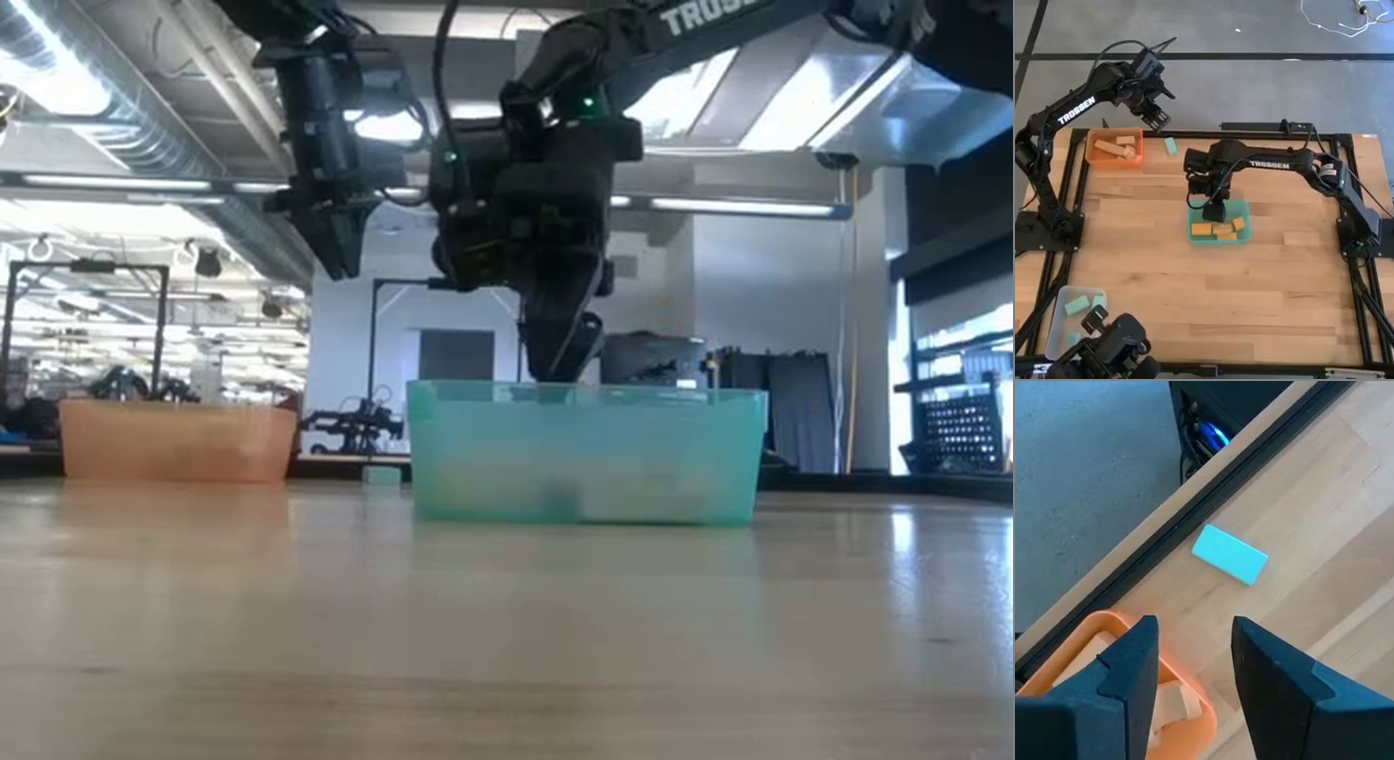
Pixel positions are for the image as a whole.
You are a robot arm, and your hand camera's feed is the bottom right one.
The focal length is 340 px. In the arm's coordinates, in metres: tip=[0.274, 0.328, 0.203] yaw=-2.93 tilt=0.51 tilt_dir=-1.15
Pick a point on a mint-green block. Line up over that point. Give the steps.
Mint-green block: pixel (1230, 554)
Where the gripper would land: (1202, 627)
Gap right in the picture ≈ 0.026 m
Gap up in the picture ≈ 0.064 m
Picture right, in the arm's axes = (cos(yaw), sin(yaw)) = (cos(-2.93), sin(-2.93)) = (-0.978, -0.210)
Picture up, in the arm's axes = (-sin(yaw), cos(yaw)) = (0.210, -0.978)
Move = gap right × picture right + gap up × picture up = 0.026 × (-0.978, -0.210) + 0.064 × (0.210, -0.978) = (-0.012, -0.068) m
New position = tip + move = (0.274, 0.328) + (-0.012, -0.068) = (0.262, 0.260) m
Length of the move = √((-0.012)² + (-0.068)²) = 0.069 m
Lined up to begin with (within 0.02 m)? 0.069 ≥ 0.02, so no
